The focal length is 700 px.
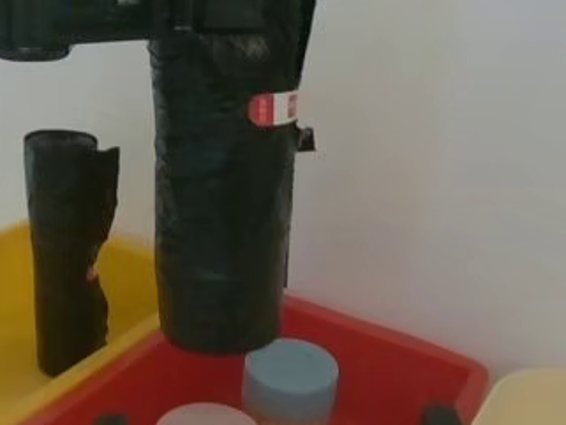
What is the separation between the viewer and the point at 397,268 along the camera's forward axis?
0.470 meters

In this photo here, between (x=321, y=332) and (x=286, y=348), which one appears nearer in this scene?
(x=286, y=348)

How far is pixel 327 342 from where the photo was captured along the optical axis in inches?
17.89

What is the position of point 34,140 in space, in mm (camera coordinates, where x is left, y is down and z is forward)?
(153, -44, 425)

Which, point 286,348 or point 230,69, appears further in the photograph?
point 286,348

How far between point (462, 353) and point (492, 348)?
0.067 ft

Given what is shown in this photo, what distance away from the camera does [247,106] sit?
9.00 inches

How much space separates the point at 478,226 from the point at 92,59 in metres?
0.307

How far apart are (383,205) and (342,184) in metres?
0.031

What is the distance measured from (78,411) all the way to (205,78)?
200mm

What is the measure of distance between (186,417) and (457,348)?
22.2 centimetres

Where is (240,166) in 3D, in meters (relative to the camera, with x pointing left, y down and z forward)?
(0.014, -0.015, 0.235)

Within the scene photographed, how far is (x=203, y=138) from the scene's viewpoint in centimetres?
23.2

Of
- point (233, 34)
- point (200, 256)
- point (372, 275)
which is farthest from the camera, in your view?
point (372, 275)

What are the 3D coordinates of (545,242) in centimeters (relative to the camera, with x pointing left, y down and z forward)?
(-15.6, 1.8, 42.0)

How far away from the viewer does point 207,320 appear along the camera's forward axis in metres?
0.255

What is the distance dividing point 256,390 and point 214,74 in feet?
0.621

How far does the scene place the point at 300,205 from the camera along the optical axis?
49.0cm

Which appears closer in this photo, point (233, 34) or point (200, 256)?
point (233, 34)

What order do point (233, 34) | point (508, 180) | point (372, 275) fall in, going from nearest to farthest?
point (233, 34)
point (508, 180)
point (372, 275)

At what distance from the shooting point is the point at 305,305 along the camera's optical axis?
18.52 inches

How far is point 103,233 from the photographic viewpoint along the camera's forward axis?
44.1 cm

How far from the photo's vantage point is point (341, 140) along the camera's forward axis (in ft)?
1.521
